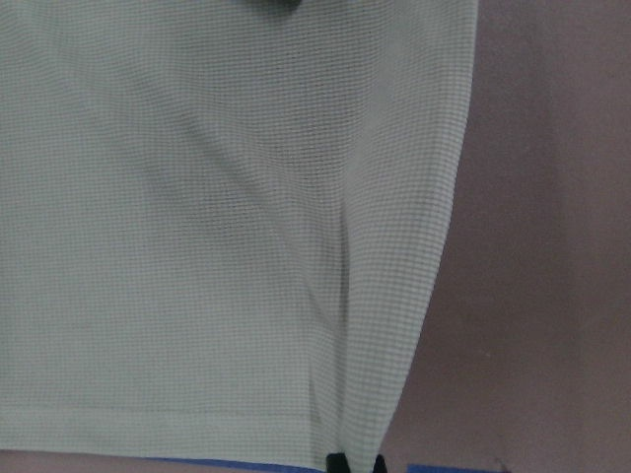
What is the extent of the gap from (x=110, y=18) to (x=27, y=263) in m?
0.124

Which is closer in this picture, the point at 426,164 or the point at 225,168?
the point at 426,164

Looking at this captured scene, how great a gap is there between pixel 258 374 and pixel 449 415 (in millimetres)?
85

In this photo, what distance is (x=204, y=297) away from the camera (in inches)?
8.16

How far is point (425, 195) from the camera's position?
0.163m

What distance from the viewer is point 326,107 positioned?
0.656 feet

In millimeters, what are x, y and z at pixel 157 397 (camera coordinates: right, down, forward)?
(-73, 75, 210)

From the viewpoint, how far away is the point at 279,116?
0.670 ft

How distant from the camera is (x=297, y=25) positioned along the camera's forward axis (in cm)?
20.2

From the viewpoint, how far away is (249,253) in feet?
0.669

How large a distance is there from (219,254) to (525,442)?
0.511 ft

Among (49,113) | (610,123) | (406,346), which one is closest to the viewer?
(406,346)

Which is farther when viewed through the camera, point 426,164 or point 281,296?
point 281,296

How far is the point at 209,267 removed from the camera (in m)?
0.207

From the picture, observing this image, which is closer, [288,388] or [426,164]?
[426,164]

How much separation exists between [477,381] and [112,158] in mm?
193

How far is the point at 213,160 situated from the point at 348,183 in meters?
0.063

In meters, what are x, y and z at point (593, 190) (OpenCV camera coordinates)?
(0.115, -0.019, 0.190)

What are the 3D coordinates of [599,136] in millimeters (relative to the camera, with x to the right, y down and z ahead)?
(118, -41, 190)

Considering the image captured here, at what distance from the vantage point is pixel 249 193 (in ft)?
0.664

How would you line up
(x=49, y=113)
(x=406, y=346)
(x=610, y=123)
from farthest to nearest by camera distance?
(x=49, y=113), (x=610, y=123), (x=406, y=346)

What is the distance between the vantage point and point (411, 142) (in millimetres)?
170

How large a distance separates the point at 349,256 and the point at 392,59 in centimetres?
8.3
